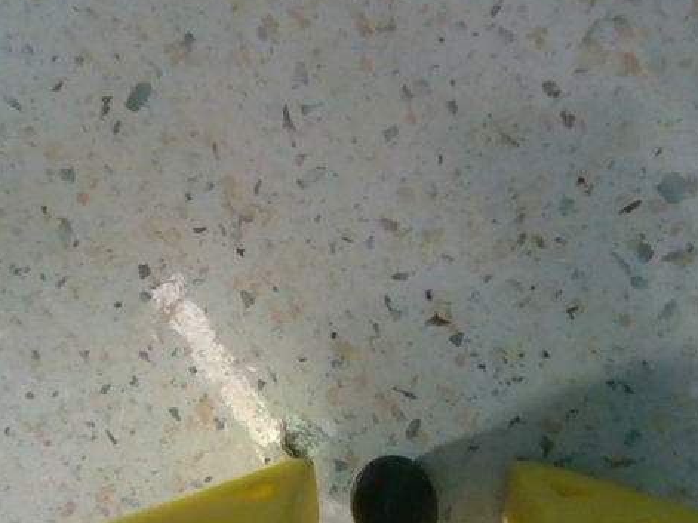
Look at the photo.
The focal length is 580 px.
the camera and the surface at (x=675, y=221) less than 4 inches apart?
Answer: yes
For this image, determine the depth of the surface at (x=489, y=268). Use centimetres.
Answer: 8.7 centimetres
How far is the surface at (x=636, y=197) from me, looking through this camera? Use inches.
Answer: 3.1 inches
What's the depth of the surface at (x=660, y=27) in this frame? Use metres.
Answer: 0.075 metres
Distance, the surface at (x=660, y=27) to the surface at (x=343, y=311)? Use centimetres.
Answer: 6.2 centimetres
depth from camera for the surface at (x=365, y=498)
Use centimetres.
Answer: 8.8 centimetres
